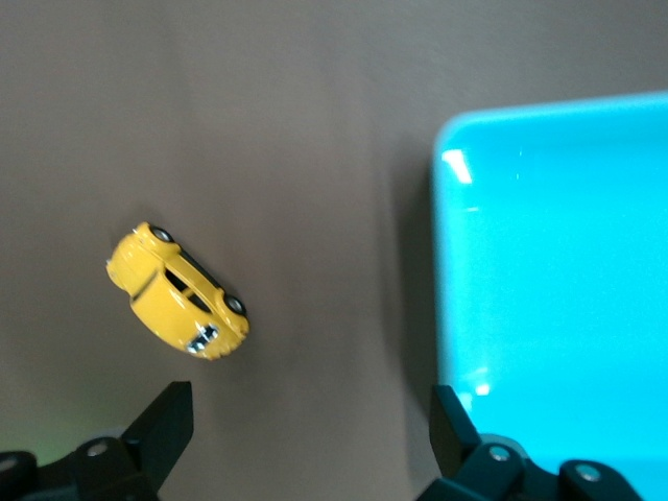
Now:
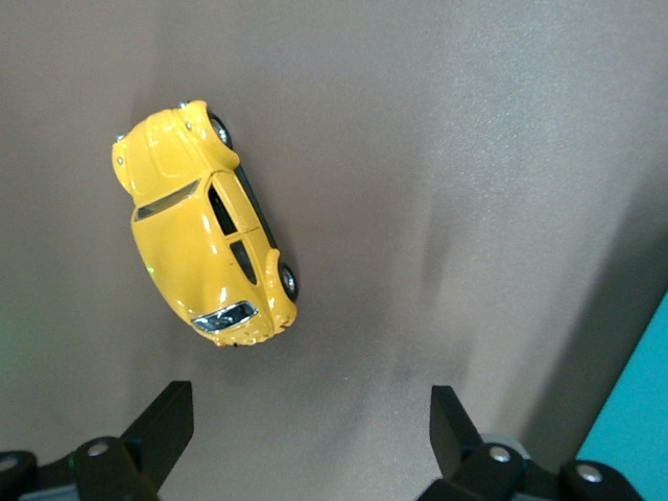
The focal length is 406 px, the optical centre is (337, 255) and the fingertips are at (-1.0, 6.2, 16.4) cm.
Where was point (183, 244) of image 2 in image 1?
[163, 307]
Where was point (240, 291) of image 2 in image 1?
[204, 321]
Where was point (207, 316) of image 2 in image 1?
[192, 343]
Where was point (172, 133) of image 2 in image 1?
[134, 248]
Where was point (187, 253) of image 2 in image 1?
[167, 311]
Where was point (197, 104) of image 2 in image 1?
[142, 226]
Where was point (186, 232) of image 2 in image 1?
[162, 300]
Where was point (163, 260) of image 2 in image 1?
[156, 320]
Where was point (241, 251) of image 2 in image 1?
[196, 298]
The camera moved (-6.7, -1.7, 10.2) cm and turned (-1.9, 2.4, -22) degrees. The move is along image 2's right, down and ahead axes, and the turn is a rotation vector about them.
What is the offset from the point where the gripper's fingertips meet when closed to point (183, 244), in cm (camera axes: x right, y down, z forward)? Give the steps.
Match in image 1: (163, 307)
Lens distortion: small
With the camera's turn undone = (163, 307) rotated by (1.9, -2.4, 22) degrees = (139, 221)
Parallax in x = 139 - 183 = -44 px
Pixels from centre = 139 - 337 = -198 px
Depth = (focal length * move right - pixels from centre * move ahead) / parallax = (406 * (-6.7) - (-198) * 10.2) / (-44) = (-2720.2 - (-2019.6)) / (-44) = -700.6 / (-44) = 15.9 cm
Right of the camera = (x - centre x) * depth / focal length = (183 - 337) * 15.9 / 406 = -6.0 cm
Down from the camera = (y - centre y) * depth / focal length = (244 - 255) * 15.9 / 406 = -0.4 cm
From the fingertips = (right, down, depth) - fingertips = (-6.0, -0.4, 15.9) - (-1.0, 6.2, 16.4) = (-5.0, -6.6, -0.5) cm
Would the fingertips close on that exact spot? no
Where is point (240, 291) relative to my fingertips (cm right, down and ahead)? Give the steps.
Match in image 1: (204, 321)
Lens distortion: small
With the camera's turn undone = (204, 321) rotated by (1.9, -2.4, 22) degrees = (173, 250)
Parallax in x = 173 - 240 = -67 px
Pixels from centre = 173 - 337 = -164 px
Depth = (focal length * move right - pixels from centre * move ahead) / parallax = (406 * (-6.7) - (-164) * 10.2) / (-67) = (-2720.2 - (-1672.8)) / (-67) = -1047.4 / (-67) = 15.6 cm
Right of the camera = (x - centre x) * depth / focal length = (240 - 337) * 15.6 / 406 = -3.7 cm
Down from the camera = (y - centre y) * depth / focal length = (291 - 255) * 15.6 / 406 = 1.4 cm
From the fingertips = (right, down, depth) - fingertips = (-3.7, 1.4, 15.6) - (-1.0, 6.2, 16.4) = (-2.7, -4.8, -0.8) cm
Would the fingertips close on that exact spot? no
